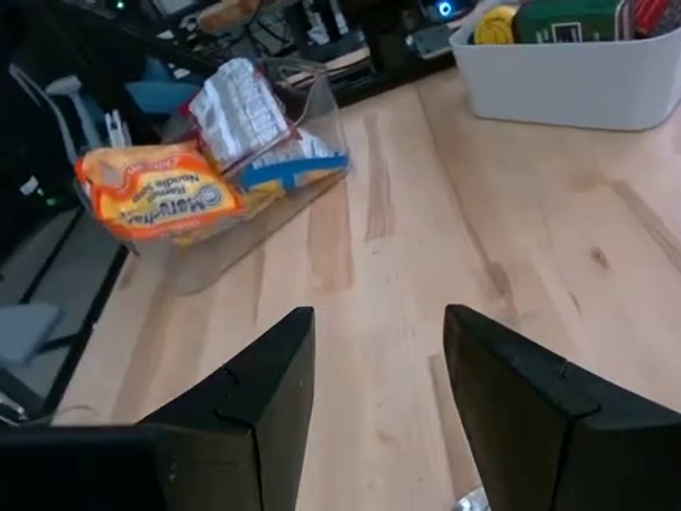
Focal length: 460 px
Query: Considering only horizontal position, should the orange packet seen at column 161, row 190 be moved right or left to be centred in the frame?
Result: right
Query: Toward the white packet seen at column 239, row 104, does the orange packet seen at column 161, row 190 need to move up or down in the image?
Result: up
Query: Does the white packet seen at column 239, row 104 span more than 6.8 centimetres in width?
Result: yes
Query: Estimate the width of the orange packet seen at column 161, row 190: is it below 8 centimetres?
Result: no
